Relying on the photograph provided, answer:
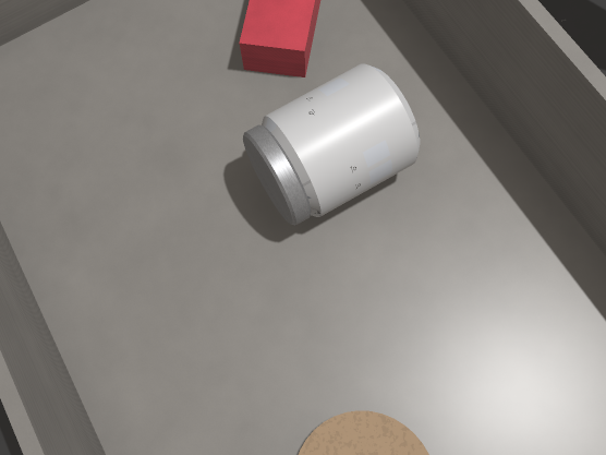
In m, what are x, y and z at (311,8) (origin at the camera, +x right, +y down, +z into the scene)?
(0.006, -0.173, 0.539)

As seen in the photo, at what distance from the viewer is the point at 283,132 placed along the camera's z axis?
0.455 metres

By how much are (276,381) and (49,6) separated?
37.1cm

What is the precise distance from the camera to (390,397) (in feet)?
1.569

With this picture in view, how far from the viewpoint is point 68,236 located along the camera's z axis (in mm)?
520

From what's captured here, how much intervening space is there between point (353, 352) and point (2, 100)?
35.9 cm

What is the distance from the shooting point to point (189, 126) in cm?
55.0

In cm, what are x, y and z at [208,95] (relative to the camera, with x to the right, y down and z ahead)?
(-7.8, -10.9, 55.9)

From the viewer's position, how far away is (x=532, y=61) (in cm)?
46.5

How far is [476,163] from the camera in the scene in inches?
21.05

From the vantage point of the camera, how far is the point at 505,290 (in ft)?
1.646

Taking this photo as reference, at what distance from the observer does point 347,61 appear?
1.858ft

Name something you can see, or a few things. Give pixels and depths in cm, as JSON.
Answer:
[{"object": "block", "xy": [283, 6], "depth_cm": 54.0}, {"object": "jar", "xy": [334, 143], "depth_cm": 45.4}]
